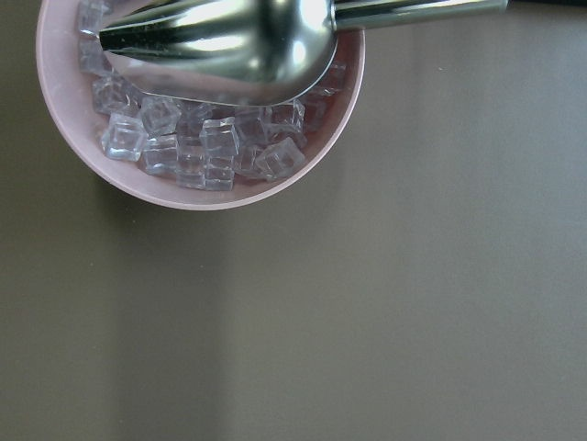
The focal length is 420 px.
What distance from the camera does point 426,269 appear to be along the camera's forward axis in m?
0.36

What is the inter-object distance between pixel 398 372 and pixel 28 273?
31.7cm

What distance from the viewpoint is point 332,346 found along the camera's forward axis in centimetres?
35.4

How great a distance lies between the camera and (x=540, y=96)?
36.0 centimetres

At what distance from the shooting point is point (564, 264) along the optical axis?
0.36m

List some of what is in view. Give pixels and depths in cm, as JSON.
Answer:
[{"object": "pink ice bowl", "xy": [218, 205], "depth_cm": 25.8}]

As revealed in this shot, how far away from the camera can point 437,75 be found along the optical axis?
0.36 m

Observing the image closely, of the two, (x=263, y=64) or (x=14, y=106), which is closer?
(x=263, y=64)

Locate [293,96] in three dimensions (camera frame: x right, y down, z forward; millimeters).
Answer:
(0, -76, 266)

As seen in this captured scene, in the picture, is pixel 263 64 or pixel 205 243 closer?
pixel 263 64

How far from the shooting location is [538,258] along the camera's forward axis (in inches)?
14.13

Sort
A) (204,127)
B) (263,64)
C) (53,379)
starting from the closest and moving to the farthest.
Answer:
(263,64) < (204,127) < (53,379)

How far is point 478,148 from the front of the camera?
1.175ft

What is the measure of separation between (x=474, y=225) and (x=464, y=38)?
15.9cm

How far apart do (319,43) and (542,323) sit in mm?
295

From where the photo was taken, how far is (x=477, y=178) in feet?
1.18

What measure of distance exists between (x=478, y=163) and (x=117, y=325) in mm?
329

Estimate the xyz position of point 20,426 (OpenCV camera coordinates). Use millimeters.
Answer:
(-225, 171, 347)
